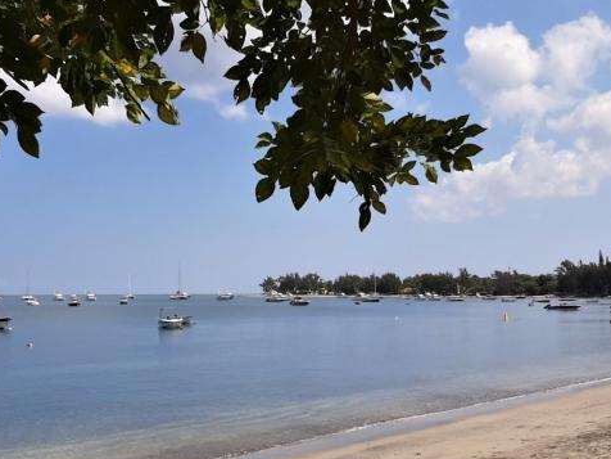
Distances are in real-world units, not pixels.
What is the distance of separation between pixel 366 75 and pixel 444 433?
19.9 metres

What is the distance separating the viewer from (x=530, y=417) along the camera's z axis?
23.5 meters

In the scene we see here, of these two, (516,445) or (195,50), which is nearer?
(195,50)

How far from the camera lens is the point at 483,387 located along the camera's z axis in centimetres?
3594

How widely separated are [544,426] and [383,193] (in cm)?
2033

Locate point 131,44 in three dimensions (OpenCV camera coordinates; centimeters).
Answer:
(-66, -70, 253)

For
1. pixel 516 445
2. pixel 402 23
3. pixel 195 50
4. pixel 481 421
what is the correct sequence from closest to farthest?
pixel 195 50 < pixel 402 23 < pixel 516 445 < pixel 481 421

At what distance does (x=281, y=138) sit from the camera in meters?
2.58

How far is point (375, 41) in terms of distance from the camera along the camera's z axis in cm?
340

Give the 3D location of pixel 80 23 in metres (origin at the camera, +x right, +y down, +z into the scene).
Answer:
(-0.94, -0.85, 2.77)

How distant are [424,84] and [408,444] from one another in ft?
56.7

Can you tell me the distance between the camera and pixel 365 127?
318cm

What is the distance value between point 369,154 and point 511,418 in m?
22.9

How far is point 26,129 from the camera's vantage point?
235 cm

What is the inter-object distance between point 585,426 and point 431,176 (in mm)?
19862

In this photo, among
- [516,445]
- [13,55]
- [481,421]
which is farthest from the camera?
[481,421]

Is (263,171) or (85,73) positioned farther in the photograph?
(85,73)

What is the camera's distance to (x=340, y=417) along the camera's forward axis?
88.9ft

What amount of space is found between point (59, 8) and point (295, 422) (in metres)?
24.5

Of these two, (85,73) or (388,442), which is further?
(388,442)

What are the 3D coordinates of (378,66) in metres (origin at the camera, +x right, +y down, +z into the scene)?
(0.34, -0.76, 3.17)

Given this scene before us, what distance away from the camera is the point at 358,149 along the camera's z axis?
2890 millimetres

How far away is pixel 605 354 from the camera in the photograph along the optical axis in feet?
181
